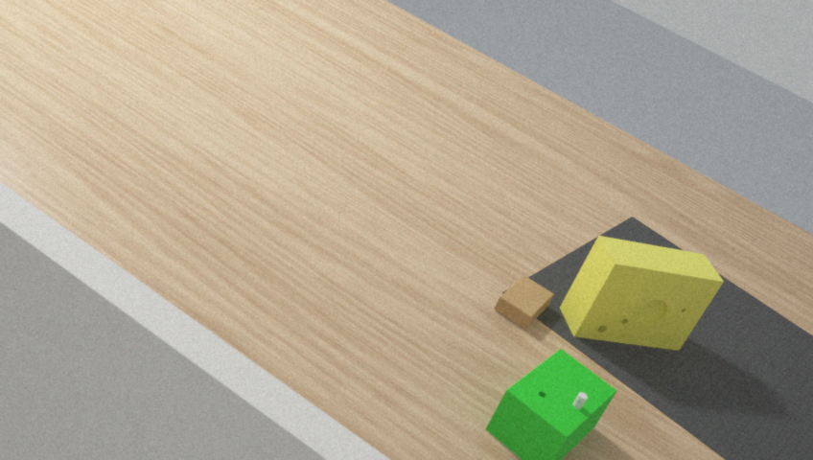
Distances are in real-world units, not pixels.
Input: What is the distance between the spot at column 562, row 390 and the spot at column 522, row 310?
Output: 131 mm
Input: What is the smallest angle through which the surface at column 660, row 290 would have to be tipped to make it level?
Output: 90 deg
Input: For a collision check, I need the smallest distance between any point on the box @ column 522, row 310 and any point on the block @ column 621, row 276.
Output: 13 mm
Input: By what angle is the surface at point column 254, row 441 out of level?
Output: 90 deg
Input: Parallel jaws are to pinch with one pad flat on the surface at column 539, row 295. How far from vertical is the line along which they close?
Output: 0 deg
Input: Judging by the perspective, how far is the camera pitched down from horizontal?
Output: 31 deg
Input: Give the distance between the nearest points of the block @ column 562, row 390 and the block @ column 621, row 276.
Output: 90 mm
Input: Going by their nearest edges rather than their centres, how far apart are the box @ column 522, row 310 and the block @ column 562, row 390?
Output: 70 mm
